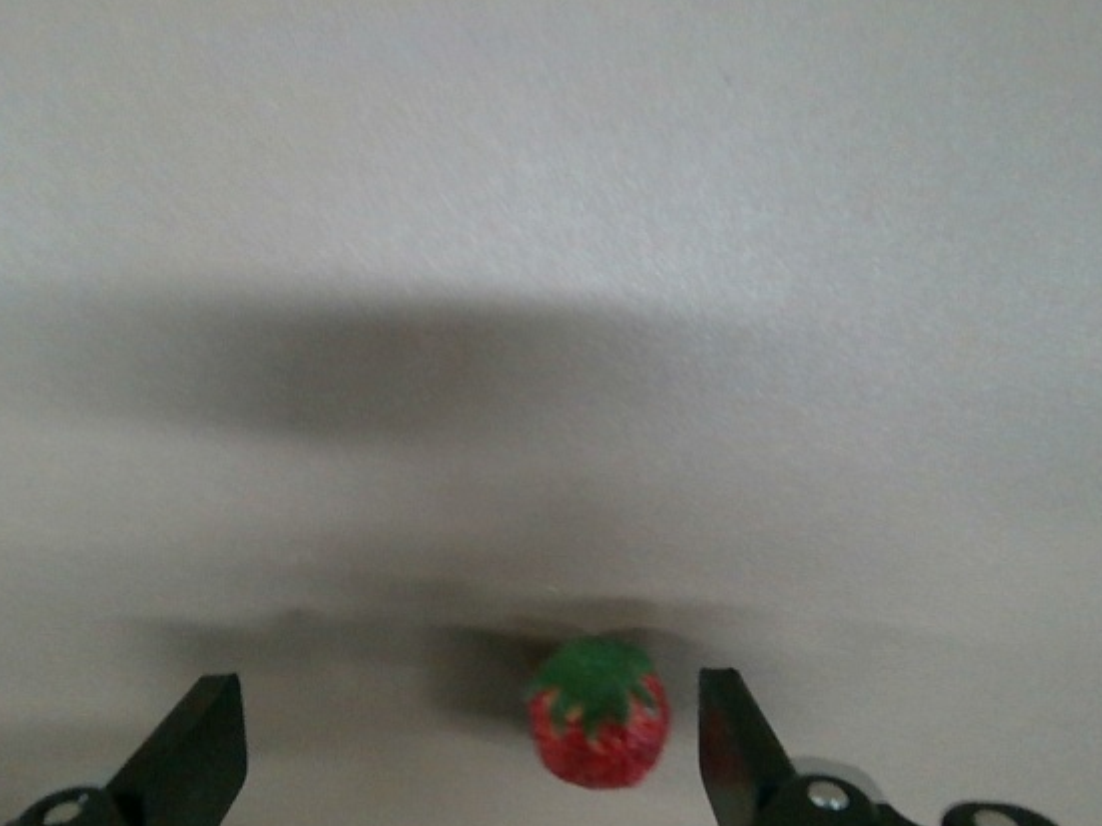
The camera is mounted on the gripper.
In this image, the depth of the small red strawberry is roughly 0.162 m.
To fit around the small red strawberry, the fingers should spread 0.030 m.
